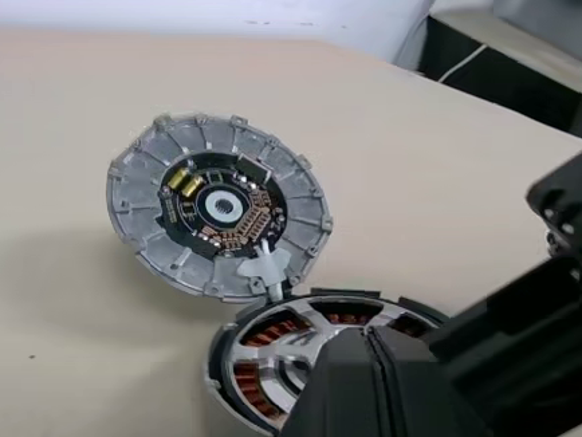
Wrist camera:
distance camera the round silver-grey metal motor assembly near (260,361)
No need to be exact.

It's roughly 17 cm from the lens.

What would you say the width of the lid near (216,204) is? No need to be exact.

My estimate is 8 cm.

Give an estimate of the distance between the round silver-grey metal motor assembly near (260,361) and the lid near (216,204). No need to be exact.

They're about 7 cm apart.

